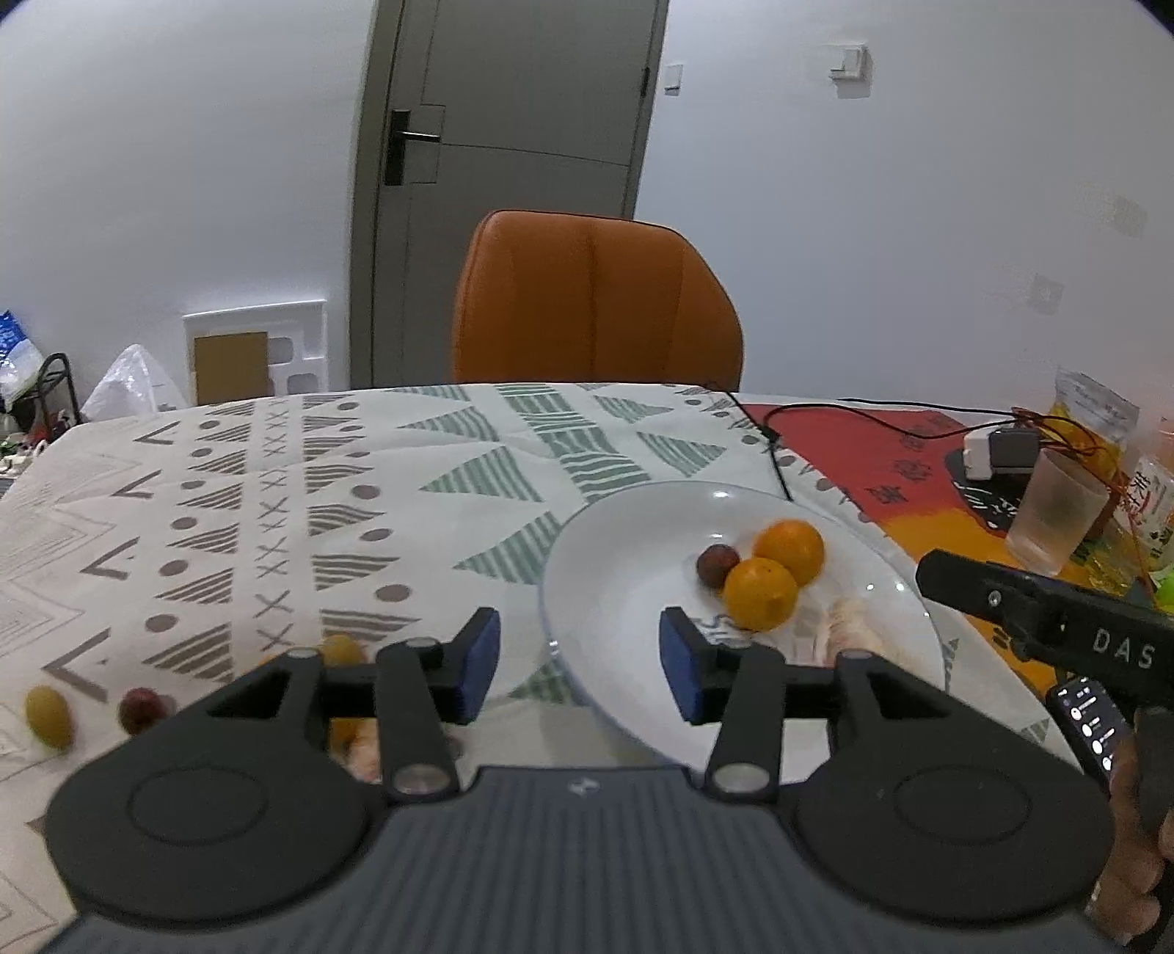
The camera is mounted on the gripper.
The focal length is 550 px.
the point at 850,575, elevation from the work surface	2.5 cm
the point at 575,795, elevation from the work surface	13.4 cm
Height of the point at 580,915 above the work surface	14.0 cm
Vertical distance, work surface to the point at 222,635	0.0 cm
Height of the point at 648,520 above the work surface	2.7 cm
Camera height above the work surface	19.3 cm
